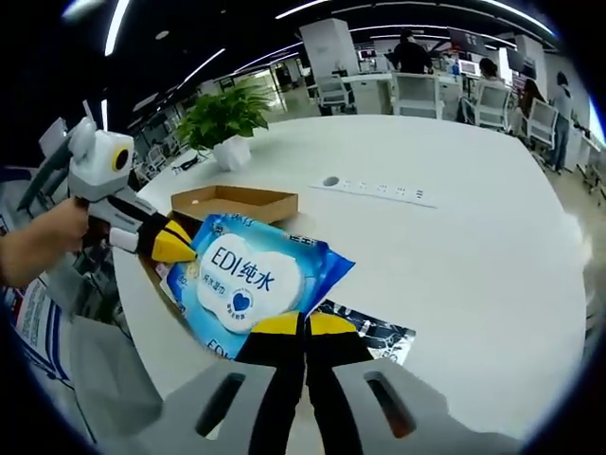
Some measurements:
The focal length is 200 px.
Prompt: Please report how much more distance separates the camera from point 300,59 than from the dark printed packet @ 369,336.
Response: 404.5 cm

Prompt: Depth-wise, which is further back, point 303,213 or the pack @ 248,277?
Response: Point 303,213

Prompt: camera to point 201,260 distance pls
Response: 18.0 cm

Prompt: Point 213,259 is less than 8.1 cm from camera, true?
Response: No

